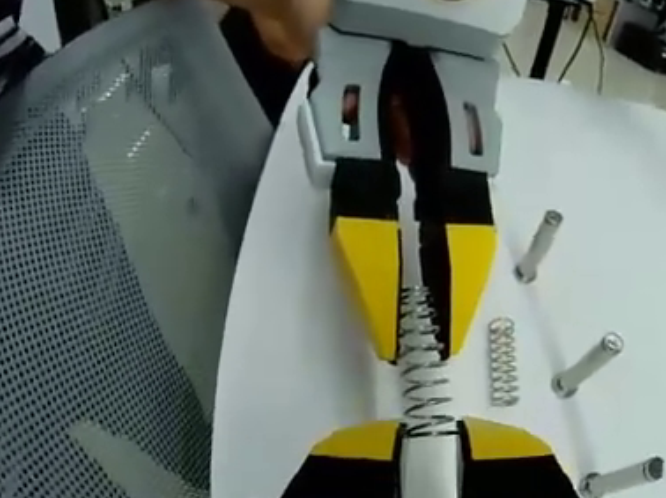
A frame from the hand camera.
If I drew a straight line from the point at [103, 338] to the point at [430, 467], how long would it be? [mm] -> 189 millimeters.
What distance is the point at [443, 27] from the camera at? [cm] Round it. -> 12 centimeters.
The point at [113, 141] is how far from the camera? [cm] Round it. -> 21 centimeters.
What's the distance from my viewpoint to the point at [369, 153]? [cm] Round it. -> 13 centimeters.
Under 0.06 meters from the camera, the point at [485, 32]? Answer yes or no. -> No.
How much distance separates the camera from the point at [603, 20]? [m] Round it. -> 2.90 meters.
